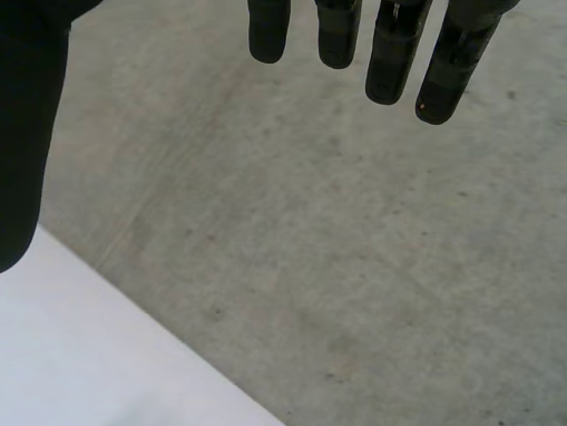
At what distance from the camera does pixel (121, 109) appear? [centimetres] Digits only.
71.7

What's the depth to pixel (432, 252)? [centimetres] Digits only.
66.5

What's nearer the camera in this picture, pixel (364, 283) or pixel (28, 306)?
pixel (28, 306)

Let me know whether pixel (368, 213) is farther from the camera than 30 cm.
Yes

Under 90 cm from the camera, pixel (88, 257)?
Yes

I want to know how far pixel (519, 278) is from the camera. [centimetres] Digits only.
65.2

